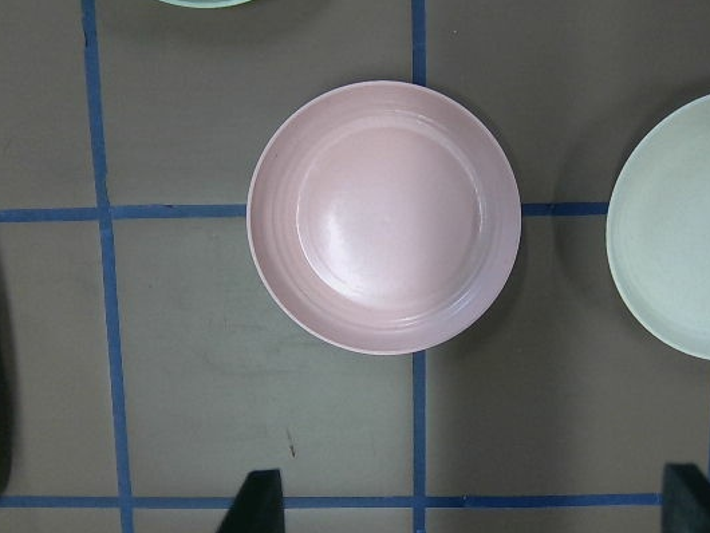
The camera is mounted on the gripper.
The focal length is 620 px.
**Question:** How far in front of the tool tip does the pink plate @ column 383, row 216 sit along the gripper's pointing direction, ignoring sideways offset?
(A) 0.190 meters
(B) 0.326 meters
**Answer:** B

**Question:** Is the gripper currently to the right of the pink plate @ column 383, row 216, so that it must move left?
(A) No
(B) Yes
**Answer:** B

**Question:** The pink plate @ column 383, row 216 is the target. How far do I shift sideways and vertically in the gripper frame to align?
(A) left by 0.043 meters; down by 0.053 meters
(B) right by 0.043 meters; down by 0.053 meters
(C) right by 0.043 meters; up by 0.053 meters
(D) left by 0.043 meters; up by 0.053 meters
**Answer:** D

